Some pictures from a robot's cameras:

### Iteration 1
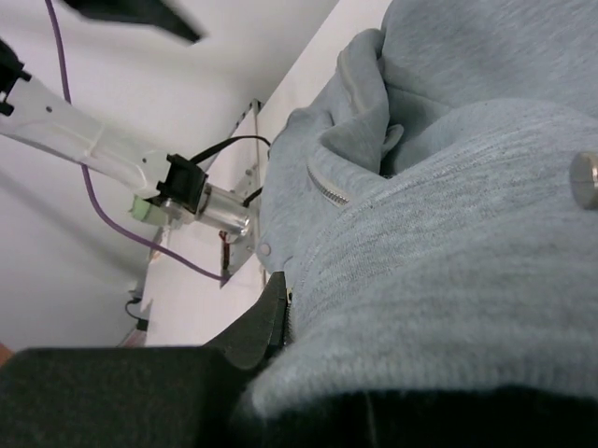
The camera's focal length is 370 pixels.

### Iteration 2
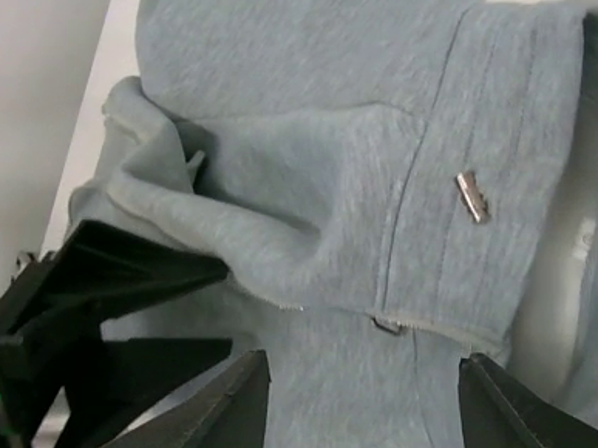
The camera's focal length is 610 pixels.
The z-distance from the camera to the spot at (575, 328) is 0.271 m.
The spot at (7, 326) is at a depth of 0.262 m.
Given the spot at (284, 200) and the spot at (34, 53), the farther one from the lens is the spot at (34, 53).
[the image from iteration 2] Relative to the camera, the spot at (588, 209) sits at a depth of 0.279 m.
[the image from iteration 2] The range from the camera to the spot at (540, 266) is 0.294 m.
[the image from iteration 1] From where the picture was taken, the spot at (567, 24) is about 0.240 m away.
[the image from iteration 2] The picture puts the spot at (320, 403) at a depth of 0.382 m.
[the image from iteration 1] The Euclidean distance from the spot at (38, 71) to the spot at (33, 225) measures 0.526 m.
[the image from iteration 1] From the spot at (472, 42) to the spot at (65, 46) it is 0.785 m.
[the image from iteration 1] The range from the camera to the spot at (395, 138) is 0.305 m.
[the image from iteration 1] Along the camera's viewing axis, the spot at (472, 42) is 0.284 m out.
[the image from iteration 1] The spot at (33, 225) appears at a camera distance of 1.082 m.
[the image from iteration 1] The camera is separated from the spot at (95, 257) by 1.228 m.
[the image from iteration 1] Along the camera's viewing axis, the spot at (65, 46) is 0.726 m out.
